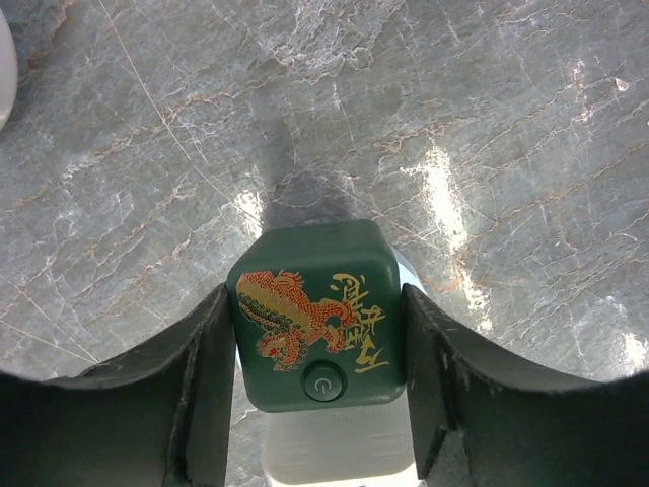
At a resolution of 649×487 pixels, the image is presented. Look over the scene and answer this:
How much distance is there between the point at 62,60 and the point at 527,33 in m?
0.220

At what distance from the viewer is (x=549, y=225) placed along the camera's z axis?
0.214 meters

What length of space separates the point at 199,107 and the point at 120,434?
16.8 centimetres

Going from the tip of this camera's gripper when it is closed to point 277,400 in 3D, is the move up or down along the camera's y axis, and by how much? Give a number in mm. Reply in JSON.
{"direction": "down", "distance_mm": 35}

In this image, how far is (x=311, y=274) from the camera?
0.128 m

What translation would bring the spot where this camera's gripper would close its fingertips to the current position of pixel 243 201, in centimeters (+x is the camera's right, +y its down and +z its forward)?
(-4.3, -4.1, 5.5)

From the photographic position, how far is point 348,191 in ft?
0.672

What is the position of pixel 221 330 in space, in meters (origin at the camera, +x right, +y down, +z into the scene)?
(-0.027, 0.021, 0.100)

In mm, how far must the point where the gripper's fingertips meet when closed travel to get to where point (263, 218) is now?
74

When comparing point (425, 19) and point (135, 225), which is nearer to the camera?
point (425, 19)

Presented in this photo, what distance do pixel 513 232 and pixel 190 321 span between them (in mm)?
176

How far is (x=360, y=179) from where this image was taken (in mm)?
203

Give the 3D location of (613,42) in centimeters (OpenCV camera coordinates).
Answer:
(13.6, -9.8, 18.9)

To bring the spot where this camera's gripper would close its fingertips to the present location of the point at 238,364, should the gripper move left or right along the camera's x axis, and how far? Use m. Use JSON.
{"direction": "left", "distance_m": 0.026}

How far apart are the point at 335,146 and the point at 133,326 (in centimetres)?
14.9

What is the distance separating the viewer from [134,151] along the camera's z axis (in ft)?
0.642

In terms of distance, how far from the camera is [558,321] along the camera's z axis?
23.0cm

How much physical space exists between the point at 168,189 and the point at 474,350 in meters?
0.170

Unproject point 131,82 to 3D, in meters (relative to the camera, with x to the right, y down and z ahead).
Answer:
(-0.094, -0.077, 0.187)

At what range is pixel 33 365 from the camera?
22.7 cm

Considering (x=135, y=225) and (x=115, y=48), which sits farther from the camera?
(x=135, y=225)

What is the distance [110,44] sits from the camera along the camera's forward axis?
18.2 centimetres

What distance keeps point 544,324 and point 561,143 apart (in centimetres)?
10.2

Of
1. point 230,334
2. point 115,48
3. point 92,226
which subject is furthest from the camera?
point 92,226

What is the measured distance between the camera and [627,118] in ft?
0.654

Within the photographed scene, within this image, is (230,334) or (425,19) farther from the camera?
(425,19)

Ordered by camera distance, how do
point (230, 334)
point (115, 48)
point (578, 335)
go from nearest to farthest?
point (230, 334) < point (115, 48) < point (578, 335)
